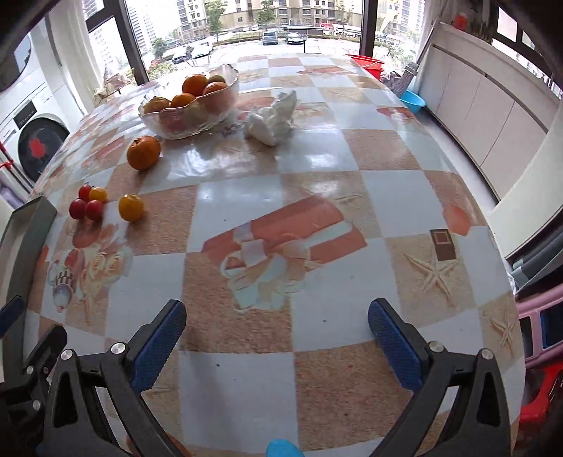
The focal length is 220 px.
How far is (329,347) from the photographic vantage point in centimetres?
10.3

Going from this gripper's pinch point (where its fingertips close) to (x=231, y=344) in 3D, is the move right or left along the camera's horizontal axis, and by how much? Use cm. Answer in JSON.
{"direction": "left", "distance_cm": 2.5}

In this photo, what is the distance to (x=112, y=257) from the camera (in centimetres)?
13.8

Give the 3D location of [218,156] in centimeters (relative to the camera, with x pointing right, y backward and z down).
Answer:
(-5.2, -18.2, -7.6)

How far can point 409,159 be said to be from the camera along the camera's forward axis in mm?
165

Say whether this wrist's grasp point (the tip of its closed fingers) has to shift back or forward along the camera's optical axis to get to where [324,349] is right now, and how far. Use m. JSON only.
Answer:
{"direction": "back", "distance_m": 0.026}

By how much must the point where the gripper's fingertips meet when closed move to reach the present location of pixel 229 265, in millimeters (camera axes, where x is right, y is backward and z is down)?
(-30, 0, -21)

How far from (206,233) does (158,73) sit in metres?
3.431

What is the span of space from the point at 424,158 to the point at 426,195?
0.053 meters

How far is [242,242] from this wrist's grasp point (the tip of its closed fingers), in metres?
0.042

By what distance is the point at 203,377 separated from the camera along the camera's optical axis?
0.321 ft

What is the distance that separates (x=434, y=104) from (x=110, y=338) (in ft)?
6.327

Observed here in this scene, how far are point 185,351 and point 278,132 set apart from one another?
18.1cm

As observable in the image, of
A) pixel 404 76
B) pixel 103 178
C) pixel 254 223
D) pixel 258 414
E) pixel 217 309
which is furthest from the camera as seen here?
pixel 404 76

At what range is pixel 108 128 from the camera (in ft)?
0.894

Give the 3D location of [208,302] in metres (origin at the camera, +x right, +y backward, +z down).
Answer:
(-0.040, -0.119, 0.037)

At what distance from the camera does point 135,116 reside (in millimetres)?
269

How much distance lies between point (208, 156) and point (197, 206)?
0.199 ft

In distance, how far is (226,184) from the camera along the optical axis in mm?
163

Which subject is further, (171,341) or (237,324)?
(237,324)

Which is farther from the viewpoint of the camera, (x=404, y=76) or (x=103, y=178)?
(x=404, y=76)

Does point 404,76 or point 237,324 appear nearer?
point 237,324

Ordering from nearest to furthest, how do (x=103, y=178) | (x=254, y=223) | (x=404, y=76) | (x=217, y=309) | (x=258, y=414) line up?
(x=258, y=414) < (x=217, y=309) < (x=254, y=223) < (x=103, y=178) < (x=404, y=76)

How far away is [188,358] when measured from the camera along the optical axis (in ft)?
0.338

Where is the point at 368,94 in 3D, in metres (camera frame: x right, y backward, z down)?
(0.130, -0.234, -0.206)

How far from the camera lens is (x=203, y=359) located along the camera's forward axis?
10.3 cm

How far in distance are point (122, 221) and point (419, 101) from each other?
187.8cm
